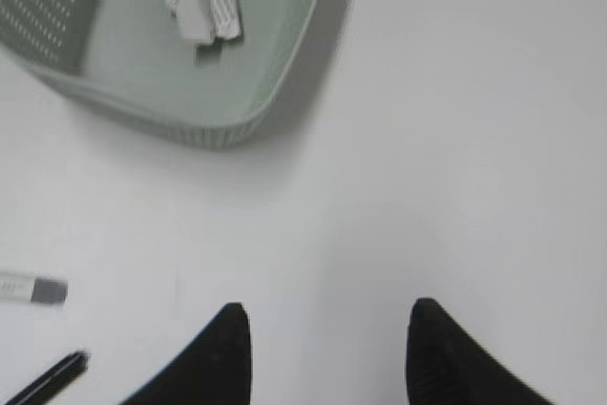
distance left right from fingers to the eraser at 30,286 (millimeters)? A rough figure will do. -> 171 millimeters left
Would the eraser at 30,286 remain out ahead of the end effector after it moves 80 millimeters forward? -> Yes
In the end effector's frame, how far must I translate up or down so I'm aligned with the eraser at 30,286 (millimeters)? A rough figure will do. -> 79 millimeters down
